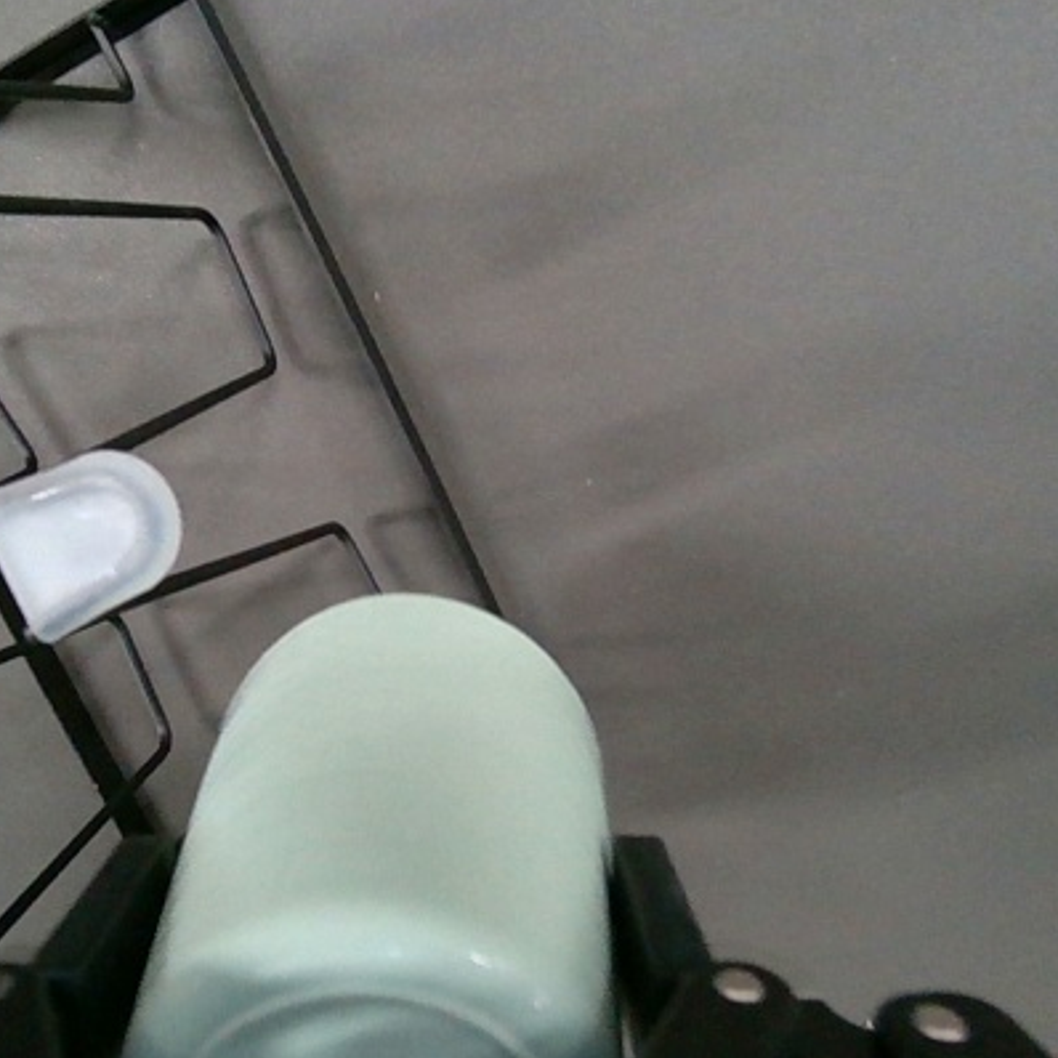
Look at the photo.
To keep a tool well away from the capped prong, on which side of the cup should it wait, right or left in the image?

Right

Was the camera aimed too far left to have the capped prong centred?

No

Calling sorted(objects, key=lambda o: o.y) on pixel coordinates with y pointing down, which is last, the capped prong or the cup?

The cup

